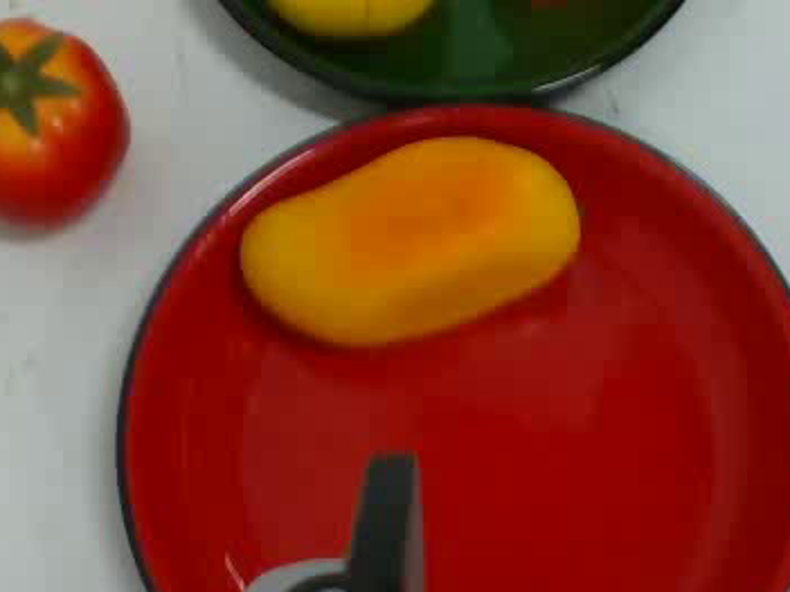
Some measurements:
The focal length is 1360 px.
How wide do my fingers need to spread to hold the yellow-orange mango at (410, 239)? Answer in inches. approx. 2.6 in
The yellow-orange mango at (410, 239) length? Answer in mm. approx. 115 mm
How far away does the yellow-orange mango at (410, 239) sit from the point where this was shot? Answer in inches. approx. 18.6 in
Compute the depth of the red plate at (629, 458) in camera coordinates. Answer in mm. approx. 504 mm
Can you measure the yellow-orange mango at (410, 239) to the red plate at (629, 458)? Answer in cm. approx. 11.6 cm
